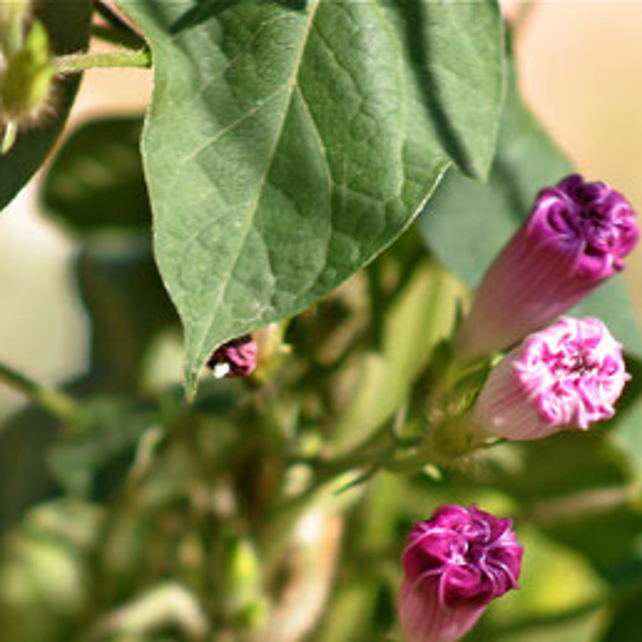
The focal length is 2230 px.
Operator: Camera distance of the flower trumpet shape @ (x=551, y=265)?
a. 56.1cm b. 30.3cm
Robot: b
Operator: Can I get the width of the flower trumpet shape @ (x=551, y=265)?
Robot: 1.3cm.
